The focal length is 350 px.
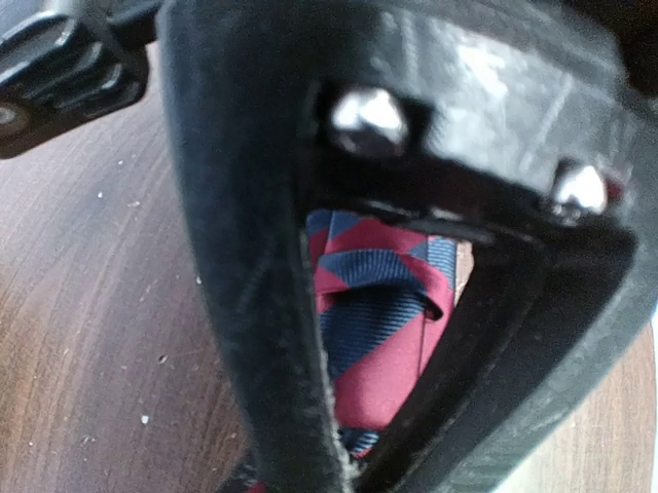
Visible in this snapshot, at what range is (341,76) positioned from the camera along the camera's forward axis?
0.075 feet

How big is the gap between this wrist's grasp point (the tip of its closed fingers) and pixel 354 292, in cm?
4.5

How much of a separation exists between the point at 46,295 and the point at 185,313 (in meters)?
0.073

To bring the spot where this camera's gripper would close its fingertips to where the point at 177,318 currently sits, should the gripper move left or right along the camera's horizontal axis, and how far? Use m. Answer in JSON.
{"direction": "left", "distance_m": 0.059}

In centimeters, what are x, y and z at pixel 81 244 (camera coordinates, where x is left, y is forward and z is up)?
(11.6, 12.7, 0.5)

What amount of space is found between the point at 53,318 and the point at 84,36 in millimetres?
124

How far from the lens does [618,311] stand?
0.029m

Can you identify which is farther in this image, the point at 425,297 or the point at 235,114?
the point at 425,297

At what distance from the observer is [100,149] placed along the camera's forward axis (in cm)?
15.7

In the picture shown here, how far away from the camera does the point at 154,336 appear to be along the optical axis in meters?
0.110

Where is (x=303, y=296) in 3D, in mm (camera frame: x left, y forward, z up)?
(3, 29, -3)

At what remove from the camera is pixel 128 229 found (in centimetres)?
13.2

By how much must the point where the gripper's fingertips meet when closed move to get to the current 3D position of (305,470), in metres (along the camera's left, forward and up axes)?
(0.005, -0.057, 0.027)

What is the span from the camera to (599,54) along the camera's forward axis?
0.022 meters

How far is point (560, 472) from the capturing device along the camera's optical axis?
88 millimetres

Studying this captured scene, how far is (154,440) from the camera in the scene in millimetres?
92

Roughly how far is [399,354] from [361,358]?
11mm

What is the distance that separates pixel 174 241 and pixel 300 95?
0.406 feet

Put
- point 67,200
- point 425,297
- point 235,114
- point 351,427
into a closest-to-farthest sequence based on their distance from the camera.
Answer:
point 235,114
point 351,427
point 425,297
point 67,200

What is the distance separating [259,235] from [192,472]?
102mm

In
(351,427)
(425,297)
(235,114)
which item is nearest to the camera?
(235,114)

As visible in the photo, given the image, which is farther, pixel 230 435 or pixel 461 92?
pixel 230 435

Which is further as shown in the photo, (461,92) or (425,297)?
(425,297)

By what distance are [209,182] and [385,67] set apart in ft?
0.052

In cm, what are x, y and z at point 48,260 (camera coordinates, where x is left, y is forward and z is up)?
(13.4, 12.3, -0.2)

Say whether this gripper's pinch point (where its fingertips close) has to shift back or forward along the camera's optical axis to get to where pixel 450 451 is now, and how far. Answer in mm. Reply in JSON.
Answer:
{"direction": "back", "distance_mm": 53}

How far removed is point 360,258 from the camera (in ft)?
0.358
